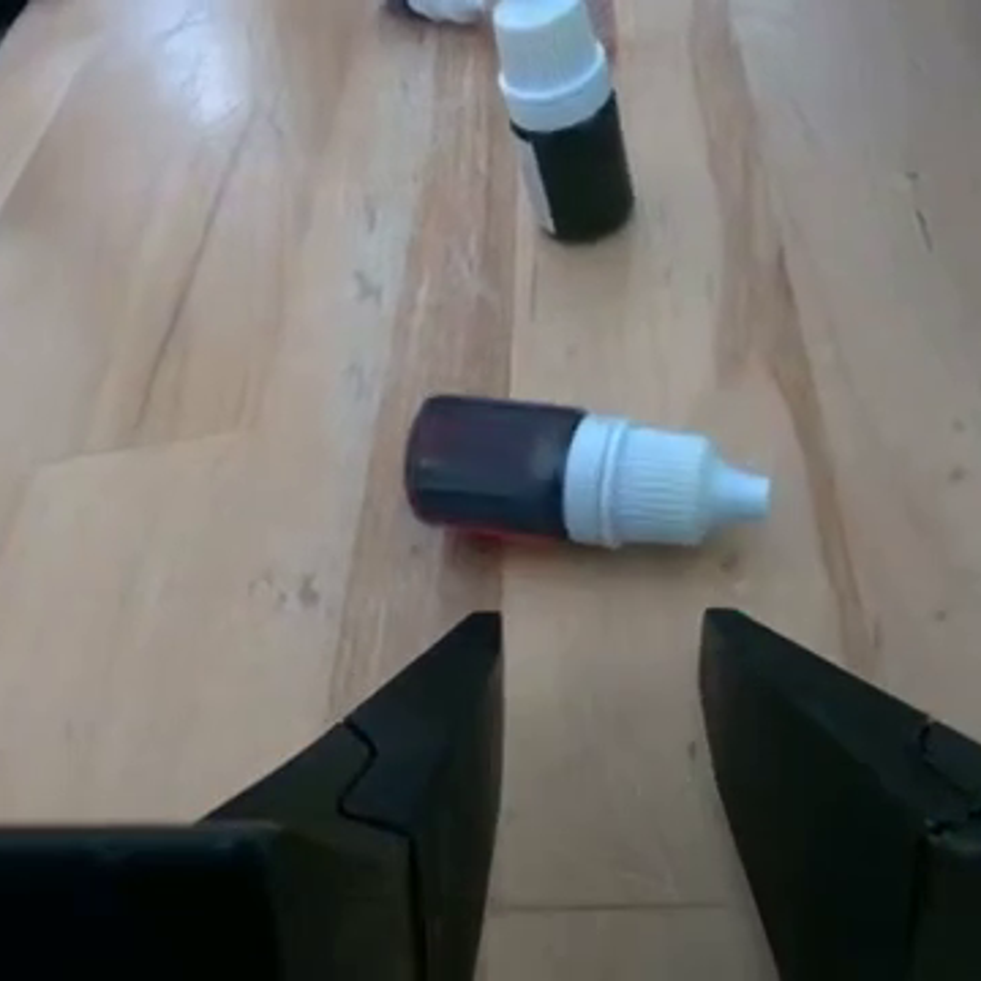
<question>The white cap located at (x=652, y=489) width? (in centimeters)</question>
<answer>1.5</answer>
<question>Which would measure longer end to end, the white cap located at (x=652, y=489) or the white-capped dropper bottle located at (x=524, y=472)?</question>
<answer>white-capped dropper bottle</answer>
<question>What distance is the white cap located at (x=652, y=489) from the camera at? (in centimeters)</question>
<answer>11.2</answer>
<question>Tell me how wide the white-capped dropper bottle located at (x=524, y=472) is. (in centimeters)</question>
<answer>1.7</answer>
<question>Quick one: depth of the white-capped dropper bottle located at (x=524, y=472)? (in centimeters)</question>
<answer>11.8</answer>
